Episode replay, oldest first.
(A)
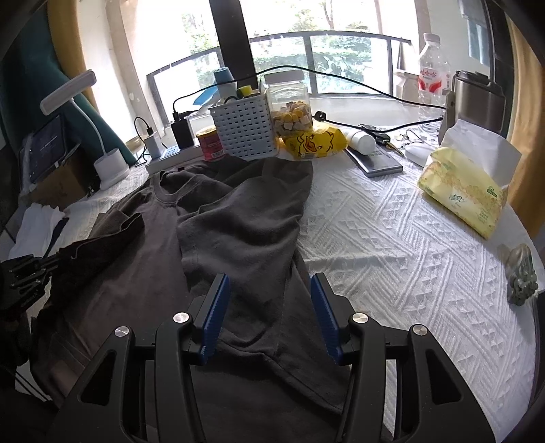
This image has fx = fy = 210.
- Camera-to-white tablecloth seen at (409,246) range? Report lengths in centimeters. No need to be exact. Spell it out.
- Seventeen centimetres.
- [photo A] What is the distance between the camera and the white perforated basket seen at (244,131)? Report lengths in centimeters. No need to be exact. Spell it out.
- Thirty-two centimetres.
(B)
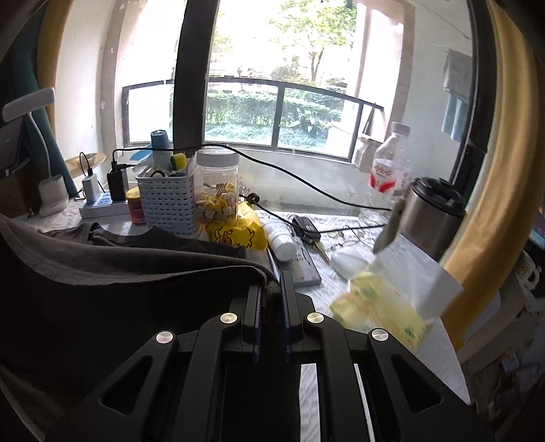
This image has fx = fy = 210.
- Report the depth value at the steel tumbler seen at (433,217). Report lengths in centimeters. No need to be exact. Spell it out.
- Nineteen centimetres.
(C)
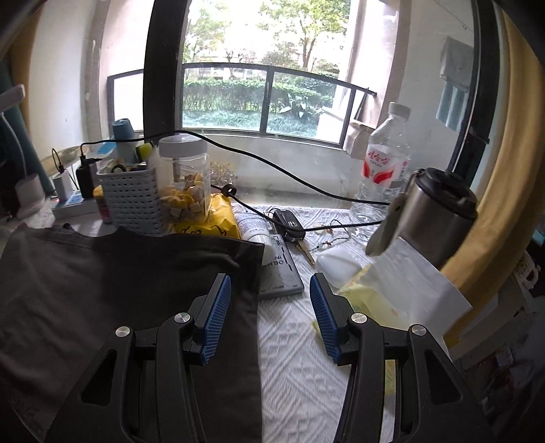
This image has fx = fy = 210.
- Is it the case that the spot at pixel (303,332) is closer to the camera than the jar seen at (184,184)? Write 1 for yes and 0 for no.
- 1
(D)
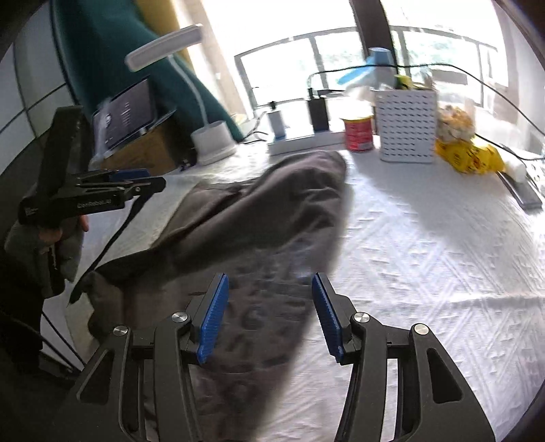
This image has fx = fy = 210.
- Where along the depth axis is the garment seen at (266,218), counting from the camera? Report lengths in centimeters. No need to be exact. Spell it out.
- Twenty-three centimetres.
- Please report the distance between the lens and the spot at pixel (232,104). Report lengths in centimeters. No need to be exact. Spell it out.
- One hundred seventy-eight centimetres.
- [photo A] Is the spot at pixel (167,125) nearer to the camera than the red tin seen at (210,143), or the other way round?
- The red tin seen at (210,143).
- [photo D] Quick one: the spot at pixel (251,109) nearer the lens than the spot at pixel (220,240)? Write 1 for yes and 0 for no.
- 0
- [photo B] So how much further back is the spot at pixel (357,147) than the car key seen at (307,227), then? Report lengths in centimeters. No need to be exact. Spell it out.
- One hundred forty-seven centimetres.
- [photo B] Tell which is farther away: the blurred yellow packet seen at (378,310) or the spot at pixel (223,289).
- The blurred yellow packet seen at (378,310).
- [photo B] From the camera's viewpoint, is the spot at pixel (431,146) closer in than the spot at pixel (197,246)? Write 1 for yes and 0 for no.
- 0
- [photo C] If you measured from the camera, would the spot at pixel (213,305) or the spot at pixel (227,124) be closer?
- The spot at pixel (213,305).
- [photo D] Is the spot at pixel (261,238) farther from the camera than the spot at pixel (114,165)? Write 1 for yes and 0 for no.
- 0
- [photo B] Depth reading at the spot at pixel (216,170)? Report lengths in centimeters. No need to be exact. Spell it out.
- Twenty-eight centimetres.
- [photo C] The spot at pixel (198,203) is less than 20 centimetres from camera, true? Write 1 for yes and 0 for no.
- 0
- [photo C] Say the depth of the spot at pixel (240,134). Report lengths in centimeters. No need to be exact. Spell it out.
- One hundred seventy-five centimetres.
